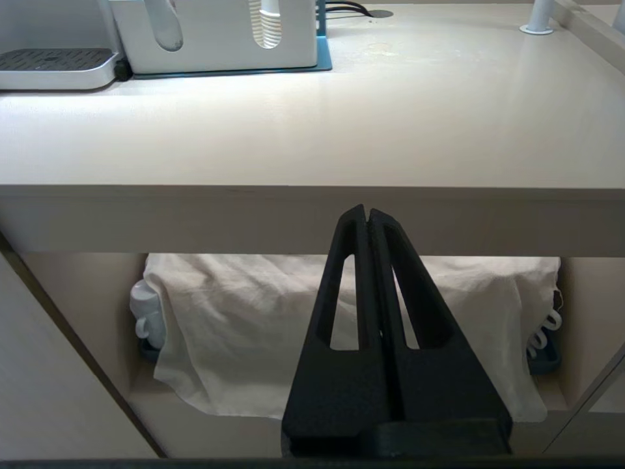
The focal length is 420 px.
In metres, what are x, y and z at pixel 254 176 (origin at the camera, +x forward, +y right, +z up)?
(0.437, -0.058, 0.058)

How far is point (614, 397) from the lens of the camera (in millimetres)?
753

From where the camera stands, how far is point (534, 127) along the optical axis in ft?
1.619

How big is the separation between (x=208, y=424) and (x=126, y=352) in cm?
21.3

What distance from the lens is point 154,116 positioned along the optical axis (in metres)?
0.548

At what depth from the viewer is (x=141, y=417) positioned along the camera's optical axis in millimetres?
847

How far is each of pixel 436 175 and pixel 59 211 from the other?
40.2 cm

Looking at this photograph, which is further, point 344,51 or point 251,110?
point 344,51

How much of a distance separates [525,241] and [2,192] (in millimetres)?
553

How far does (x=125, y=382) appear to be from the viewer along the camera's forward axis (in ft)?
2.582

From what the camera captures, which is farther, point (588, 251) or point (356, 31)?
point (356, 31)

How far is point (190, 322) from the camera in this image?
2.525 ft

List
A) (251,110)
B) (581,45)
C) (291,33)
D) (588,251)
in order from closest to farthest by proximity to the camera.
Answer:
1. (588,251)
2. (251,110)
3. (291,33)
4. (581,45)

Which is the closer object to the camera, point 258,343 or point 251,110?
point 251,110

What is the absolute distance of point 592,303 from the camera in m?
0.670

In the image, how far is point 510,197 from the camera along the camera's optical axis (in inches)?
16.31

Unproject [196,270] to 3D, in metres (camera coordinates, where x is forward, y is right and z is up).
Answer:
(0.782, -0.211, -0.066)

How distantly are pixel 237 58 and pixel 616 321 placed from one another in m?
0.686

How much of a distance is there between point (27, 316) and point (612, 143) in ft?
2.536

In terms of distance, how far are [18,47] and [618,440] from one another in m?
1.268

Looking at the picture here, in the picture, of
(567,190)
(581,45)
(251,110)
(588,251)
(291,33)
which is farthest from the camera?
(581,45)

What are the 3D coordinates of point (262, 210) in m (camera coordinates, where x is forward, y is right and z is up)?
(0.444, -0.052, 0.025)

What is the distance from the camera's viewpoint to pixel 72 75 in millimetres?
604
